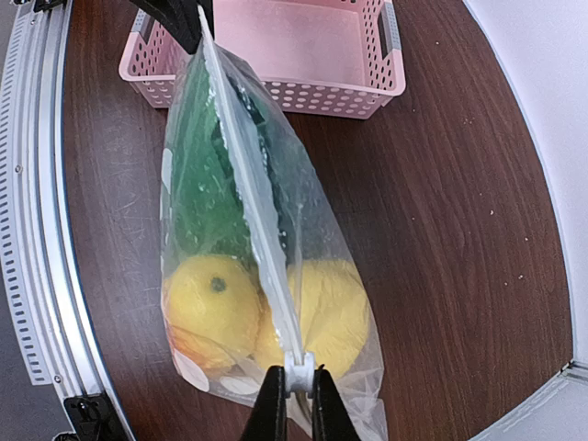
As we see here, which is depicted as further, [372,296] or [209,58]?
[372,296]

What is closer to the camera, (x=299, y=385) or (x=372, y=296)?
(x=299, y=385)

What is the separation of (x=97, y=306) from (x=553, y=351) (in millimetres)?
688

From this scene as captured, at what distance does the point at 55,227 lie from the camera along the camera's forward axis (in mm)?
298

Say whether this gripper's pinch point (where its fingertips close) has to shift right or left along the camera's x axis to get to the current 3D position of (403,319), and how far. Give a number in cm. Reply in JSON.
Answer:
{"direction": "right", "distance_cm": 12.4}

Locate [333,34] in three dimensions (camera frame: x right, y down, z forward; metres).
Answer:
(0.049, -0.258, 0.383)

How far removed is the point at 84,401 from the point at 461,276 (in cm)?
50.2

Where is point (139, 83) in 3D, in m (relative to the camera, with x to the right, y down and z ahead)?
(-0.162, -0.138, 0.269)

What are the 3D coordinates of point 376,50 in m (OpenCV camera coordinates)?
(0.097, -0.209, 0.343)

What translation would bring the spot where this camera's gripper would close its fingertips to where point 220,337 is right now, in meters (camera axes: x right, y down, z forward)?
(-0.037, 0.000, 0.040)

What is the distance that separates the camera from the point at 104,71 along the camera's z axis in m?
0.331

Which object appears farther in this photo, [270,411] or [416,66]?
[416,66]

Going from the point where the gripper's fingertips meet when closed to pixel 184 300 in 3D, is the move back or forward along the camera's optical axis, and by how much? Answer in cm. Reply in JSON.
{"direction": "forward", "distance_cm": 4.2}

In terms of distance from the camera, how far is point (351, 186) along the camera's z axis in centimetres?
35.8

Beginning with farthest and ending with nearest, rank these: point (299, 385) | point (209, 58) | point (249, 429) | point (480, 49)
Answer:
1. point (480, 49)
2. point (209, 58)
3. point (299, 385)
4. point (249, 429)

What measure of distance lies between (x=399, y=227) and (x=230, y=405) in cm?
28.8

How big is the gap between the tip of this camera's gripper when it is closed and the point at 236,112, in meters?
0.098

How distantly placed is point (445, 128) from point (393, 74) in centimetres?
13.9

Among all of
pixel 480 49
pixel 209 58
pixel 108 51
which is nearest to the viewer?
pixel 209 58

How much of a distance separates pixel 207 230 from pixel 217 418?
0.932 feet

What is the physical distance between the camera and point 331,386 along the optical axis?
79 millimetres

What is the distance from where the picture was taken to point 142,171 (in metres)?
0.325

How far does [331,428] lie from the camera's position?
6.0 cm

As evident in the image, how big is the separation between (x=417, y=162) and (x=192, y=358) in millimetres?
345

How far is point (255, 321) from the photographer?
0.133 metres

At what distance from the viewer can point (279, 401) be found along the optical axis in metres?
0.074

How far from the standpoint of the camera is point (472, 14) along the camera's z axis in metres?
0.446
